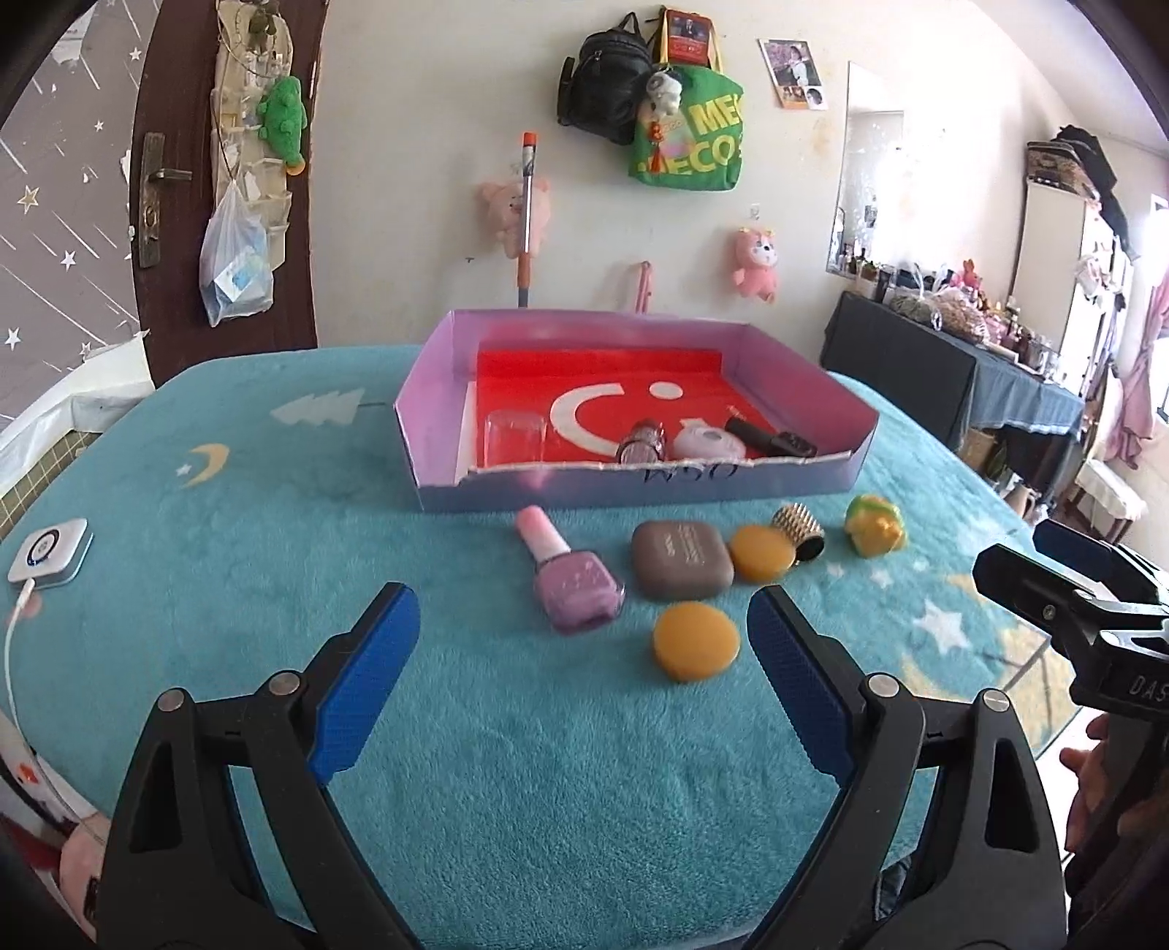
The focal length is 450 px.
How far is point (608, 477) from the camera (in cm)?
24.0
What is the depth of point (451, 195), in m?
1.095
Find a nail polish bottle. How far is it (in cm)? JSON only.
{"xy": [578, 592], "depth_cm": 18.8}
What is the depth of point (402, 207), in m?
1.091
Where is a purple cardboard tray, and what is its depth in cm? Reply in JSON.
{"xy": [797, 397], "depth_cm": 36.9}
